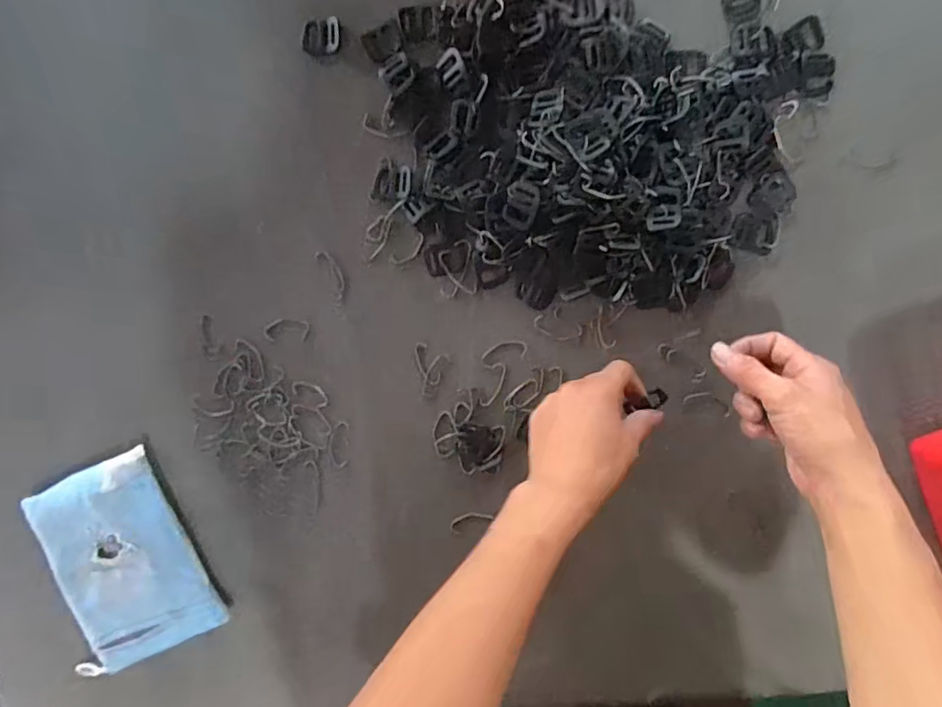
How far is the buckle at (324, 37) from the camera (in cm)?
43.0
